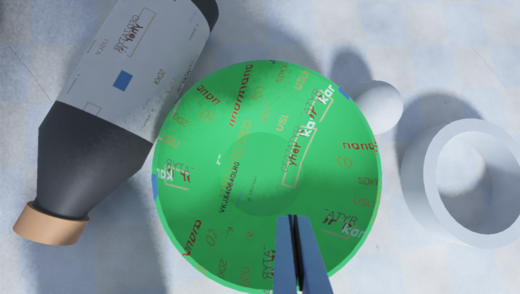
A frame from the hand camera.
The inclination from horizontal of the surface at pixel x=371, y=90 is 37°.
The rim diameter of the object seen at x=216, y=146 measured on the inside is 13 centimetres.
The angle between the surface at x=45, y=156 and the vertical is 55°.
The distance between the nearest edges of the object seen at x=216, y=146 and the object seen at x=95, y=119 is 1 centimetre.
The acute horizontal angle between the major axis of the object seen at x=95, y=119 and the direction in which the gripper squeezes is 68°.
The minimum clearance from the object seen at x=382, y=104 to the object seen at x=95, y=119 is 11 centimetres.
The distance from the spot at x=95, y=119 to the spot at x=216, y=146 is 7 centimetres.
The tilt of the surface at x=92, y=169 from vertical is 49°.
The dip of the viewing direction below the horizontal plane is 77°.
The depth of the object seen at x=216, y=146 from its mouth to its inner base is 4 centimetres.
